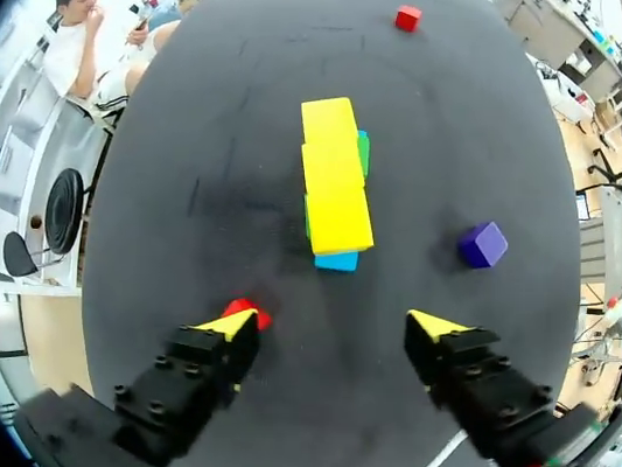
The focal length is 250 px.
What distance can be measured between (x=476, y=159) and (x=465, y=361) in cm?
23.7

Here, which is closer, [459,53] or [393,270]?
[393,270]

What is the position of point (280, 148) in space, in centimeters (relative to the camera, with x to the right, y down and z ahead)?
(-3.1, -8.2, 22.9)

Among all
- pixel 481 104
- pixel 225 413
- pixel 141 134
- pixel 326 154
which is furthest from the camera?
pixel 141 134

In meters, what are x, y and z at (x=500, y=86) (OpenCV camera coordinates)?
(0.270, -0.212, 0.228)

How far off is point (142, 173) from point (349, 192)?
0.255 meters

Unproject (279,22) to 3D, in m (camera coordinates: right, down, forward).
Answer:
(-0.056, -0.313, 0.266)

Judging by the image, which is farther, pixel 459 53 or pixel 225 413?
pixel 459 53

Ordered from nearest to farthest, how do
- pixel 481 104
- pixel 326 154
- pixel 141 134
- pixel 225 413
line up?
pixel 326 154 < pixel 225 413 < pixel 481 104 < pixel 141 134

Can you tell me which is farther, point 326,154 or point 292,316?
point 292,316

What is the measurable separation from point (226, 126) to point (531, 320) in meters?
0.407

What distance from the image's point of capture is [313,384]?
19.3 centimetres

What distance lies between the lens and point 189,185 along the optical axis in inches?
9.09

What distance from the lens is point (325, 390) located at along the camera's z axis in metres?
0.191

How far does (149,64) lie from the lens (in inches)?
10.82

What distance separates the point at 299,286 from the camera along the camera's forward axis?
0.208m

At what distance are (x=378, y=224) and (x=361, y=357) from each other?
0.395ft

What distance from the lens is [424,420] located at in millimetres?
175

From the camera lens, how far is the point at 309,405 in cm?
18.9

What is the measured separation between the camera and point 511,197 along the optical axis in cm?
20.5

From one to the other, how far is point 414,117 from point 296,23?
0.230 metres

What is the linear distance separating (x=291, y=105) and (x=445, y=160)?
0.565 ft

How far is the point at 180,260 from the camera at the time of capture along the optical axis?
0.219 metres
